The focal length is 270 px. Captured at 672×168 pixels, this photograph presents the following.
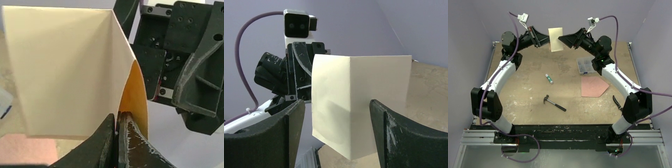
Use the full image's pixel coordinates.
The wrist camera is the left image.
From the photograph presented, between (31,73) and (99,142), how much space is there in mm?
97

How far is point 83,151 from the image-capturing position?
9.0cm

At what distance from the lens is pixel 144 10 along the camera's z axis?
276 millimetres

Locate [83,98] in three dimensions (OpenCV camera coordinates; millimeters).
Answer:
(-18, 9, 179)

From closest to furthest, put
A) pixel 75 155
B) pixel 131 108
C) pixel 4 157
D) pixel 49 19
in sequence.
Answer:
pixel 75 155 → pixel 131 108 → pixel 49 19 → pixel 4 157

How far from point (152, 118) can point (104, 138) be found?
32.33 inches

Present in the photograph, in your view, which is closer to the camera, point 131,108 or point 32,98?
point 131,108

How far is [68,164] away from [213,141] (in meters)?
0.909

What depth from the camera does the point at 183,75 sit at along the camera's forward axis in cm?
21.0

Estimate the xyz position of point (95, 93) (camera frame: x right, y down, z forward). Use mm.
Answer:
(-10, 6, 178)

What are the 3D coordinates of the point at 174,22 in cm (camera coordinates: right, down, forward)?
(6.1, -6.0, 25.4)

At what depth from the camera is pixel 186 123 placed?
1.258ft

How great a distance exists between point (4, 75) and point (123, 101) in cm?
64.3

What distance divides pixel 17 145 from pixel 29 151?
0.097 feet

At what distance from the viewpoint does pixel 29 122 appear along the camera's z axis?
0.591 feet

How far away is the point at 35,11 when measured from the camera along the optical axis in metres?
0.168

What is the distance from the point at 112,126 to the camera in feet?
0.386

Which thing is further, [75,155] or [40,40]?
[40,40]

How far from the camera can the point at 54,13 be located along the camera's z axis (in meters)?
0.168

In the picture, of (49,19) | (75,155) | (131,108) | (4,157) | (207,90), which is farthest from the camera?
(4,157)

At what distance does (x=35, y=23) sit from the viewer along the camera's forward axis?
0.170 metres

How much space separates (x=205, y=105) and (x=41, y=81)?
0.441ft
